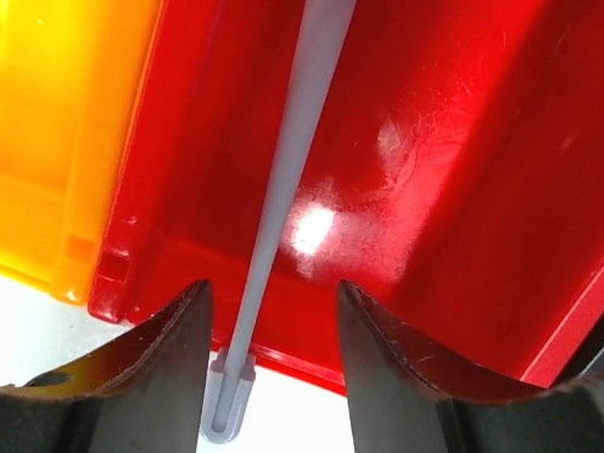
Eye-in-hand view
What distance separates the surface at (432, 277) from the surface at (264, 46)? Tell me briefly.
Close to 0.107 metres.

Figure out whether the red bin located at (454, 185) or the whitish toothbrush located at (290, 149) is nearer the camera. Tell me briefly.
The nearer one is the whitish toothbrush.

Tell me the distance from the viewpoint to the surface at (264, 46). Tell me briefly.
I'd say 0.164 metres.

